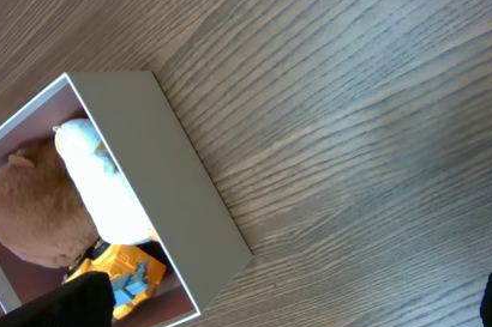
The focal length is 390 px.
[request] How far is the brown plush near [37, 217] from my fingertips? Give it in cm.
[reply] 30.8
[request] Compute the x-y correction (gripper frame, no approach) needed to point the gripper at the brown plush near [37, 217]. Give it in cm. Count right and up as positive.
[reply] (-21.1, -11.1)
